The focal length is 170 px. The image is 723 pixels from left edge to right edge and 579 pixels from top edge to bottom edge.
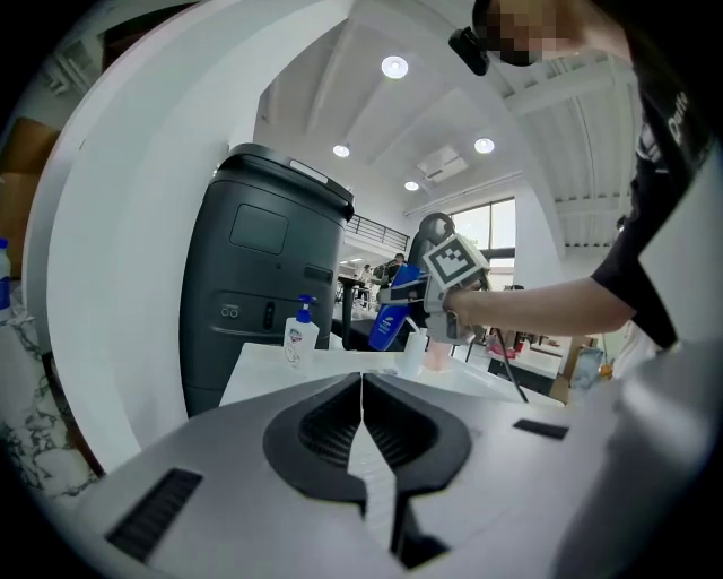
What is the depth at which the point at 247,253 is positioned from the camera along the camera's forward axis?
0.432 metres

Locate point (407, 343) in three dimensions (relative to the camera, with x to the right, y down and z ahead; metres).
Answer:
(0.137, 0.159, 0.486)

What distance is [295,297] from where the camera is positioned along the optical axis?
1.788 feet

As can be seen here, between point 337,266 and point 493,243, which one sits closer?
point 337,266

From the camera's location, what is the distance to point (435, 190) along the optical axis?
5.585 m

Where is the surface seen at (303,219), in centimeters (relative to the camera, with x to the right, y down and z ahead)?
(-19.2, -23.3, 52.8)

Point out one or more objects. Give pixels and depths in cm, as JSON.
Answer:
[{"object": "blue bottle", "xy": [390, 323], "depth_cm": 32.8}]

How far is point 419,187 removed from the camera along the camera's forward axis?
5.791 meters

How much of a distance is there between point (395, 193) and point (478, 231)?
137.58 inches

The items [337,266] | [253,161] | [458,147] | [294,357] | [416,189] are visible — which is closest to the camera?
[294,357]

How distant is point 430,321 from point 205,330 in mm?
567

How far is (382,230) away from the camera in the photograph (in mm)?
6747

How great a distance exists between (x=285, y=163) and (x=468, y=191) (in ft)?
20.532

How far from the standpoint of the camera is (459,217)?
18.208 feet

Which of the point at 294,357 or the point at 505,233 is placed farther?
the point at 505,233

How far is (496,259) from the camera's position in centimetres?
436.0

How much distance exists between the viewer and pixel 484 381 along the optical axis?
43.2 cm

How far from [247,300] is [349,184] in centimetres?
646.3
